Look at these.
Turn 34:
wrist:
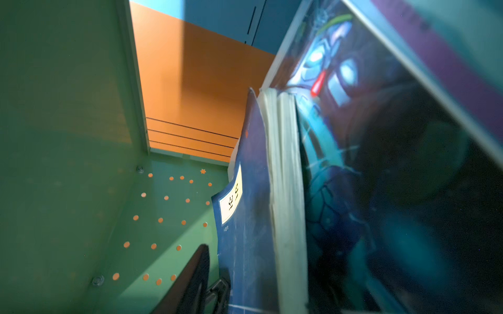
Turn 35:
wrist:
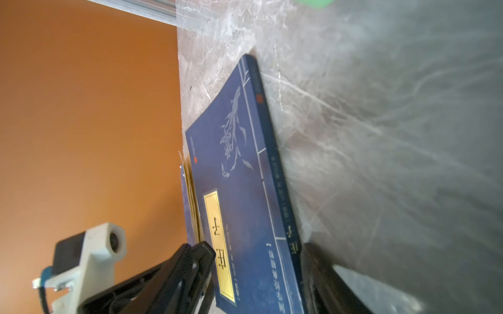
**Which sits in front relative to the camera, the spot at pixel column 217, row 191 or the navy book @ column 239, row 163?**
the navy book @ column 239, row 163

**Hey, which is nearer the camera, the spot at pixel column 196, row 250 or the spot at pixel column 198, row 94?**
the spot at pixel column 196, row 250

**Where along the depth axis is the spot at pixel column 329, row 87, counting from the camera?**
82 millimetres

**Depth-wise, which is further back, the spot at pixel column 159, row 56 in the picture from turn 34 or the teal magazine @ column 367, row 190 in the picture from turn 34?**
the spot at pixel column 159, row 56 in the picture from turn 34

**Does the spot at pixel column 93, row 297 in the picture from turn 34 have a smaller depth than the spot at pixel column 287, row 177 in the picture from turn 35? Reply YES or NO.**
NO

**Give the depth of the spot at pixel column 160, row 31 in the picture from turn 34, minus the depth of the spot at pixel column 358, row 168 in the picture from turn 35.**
203 millimetres

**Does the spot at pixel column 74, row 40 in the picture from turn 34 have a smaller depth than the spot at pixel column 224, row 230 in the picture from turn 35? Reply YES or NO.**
YES

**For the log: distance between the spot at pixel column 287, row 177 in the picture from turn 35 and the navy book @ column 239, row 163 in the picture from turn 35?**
43 millimetres

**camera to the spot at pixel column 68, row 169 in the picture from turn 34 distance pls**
126 millimetres

